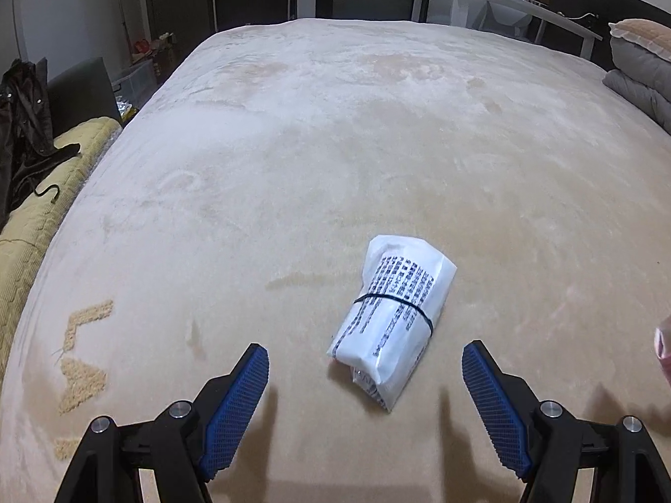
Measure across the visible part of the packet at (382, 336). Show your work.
Physical size: about 7.8 cm
Edges: (362, 389), (420, 239)
Size in the image = sqrt((420 - 362)^2 + (389 - 239)^2) = 161 px
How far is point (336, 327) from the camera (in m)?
0.162
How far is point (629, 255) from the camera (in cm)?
21.6
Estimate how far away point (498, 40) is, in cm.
85.2
